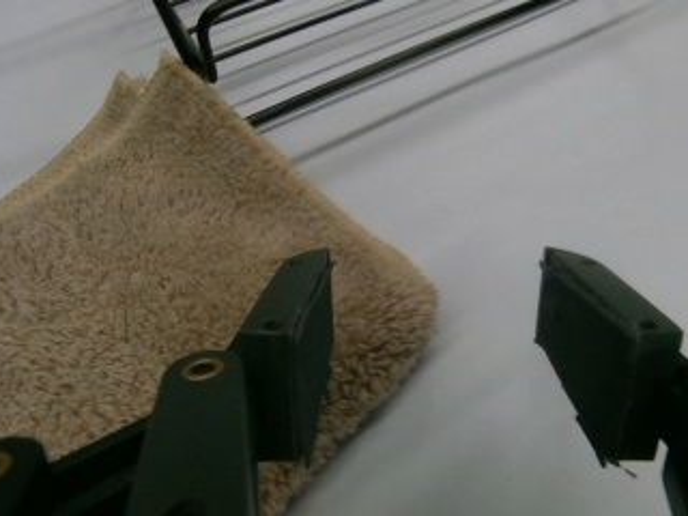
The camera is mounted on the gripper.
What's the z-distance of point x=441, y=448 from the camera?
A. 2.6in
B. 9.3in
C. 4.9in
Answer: C
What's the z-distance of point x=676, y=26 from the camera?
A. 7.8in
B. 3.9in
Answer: A
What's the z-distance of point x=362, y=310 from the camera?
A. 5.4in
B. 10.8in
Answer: A
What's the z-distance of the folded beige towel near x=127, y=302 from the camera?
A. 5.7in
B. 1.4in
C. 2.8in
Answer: A
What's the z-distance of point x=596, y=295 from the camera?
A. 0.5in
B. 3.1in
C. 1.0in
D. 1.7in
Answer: B
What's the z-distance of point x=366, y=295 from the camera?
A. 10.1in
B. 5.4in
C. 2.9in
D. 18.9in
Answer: B
